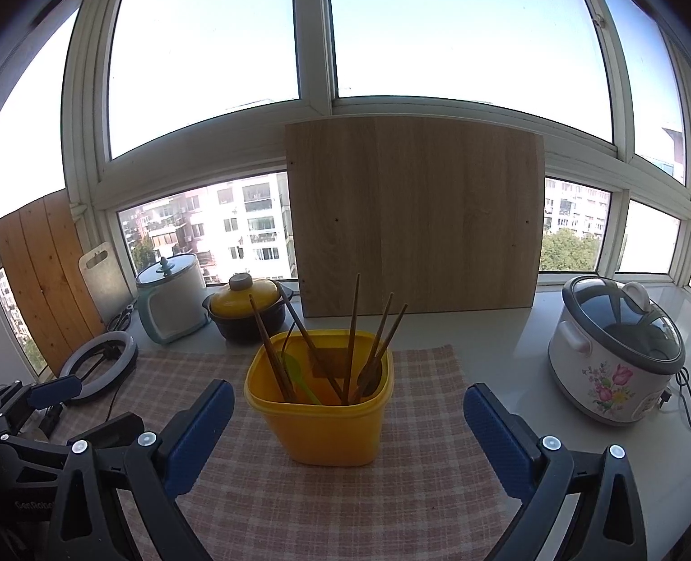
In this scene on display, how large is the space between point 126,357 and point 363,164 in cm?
64.0

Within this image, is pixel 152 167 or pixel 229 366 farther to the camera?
pixel 152 167

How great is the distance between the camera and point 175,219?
0.660 meters

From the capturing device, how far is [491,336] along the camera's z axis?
1.628 ft

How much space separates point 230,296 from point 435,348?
404 mm

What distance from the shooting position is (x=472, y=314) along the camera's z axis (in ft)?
1.862

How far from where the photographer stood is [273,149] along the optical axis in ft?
1.703

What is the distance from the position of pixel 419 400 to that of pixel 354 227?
339 mm

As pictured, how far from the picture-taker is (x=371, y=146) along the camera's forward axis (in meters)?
0.486

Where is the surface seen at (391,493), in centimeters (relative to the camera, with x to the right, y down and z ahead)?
(5.4, 24.5, 25.0)

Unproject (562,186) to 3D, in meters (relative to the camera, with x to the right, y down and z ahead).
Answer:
(0.603, -0.276, 0.569)

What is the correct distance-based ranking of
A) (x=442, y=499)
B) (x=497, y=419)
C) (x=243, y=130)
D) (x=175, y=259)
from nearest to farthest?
(x=497, y=419)
(x=442, y=499)
(x=243, y=130)
(x=175, y=259)

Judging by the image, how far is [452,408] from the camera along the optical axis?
0.352 metres

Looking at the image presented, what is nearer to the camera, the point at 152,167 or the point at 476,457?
the point at 476,457

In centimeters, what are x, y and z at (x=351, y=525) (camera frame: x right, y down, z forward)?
(0.6, 26.6, 21.6)

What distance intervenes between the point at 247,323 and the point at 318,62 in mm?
547

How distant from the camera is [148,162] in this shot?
1.726 ft

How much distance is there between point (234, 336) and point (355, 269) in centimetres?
28.1

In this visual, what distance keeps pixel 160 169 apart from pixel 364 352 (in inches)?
25.12

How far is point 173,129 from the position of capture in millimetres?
516

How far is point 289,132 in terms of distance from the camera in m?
0.483

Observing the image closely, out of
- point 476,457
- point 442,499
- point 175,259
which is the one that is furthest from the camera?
point 175,259
